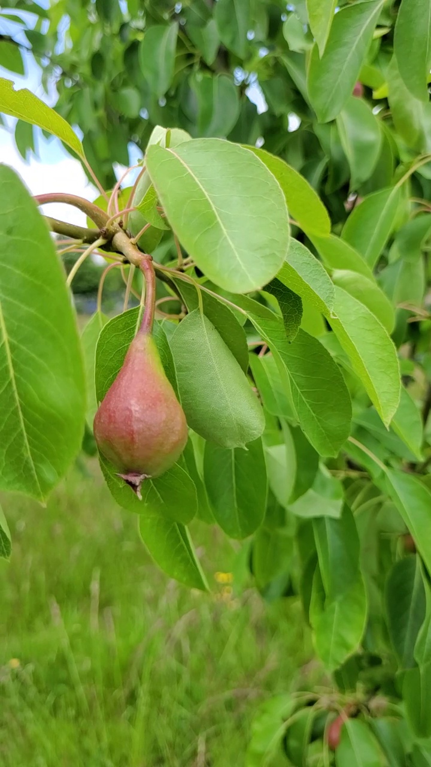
The green leaf at x=223, y=211 sits 242 mm from the camera.
Between the spot at x=222, y=405 and the pear at x=141, y=417, the more distant from the lens is the spot at x=222, y=405.
Of the spot at x=43, y=311 and the spot at x=201, y=368, the one with the larger depth is the spot at x=201, y=368.
From the lens, the spot at x=190, y=330 is about 309 mm away.
The distance separating the pear at x=141, y=417 and the green leaf at x=223, y=211 is roughly 70 mm.
The Euclidean distance from the spot at x=201, y=368 to the spot at x=43, y=311 measures 90 mm.
